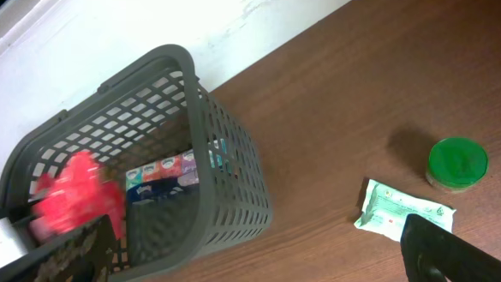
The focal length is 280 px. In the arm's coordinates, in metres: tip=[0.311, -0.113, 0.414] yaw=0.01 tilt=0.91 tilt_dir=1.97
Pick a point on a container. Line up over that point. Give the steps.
Container: at (457, 158)
Spot straight below the gripper: (372, 238)
Gap right in the picture ≈ 0.127 m
Gap up in the picture ≈ 0.100 m
Picture right, in the arm's axes = (cos(yaw), sin(yaw)) = (cos(0.01), sin(0.01)) = (1.000, 0.010)
Picture up, in the arm's axes = (-sin(yaw), cos(yaw)) = (-0.010, 1.000)
Move = gap right · picture right + gap up · picture up = 0.127 · (1.000, 0.010) + 0.100 · (-0.010, 1.000) = (0.126, 0.101) m
New position = tip + move = (0.311, -0.113) + (0.126, 0.101) = (0.437, -0.012) m
Length of the move = √(0.126² + 0.101²) = 0.161 m
Lined up to begin with (within 0.02 m)? 0.161 ≥ 0.02, so no
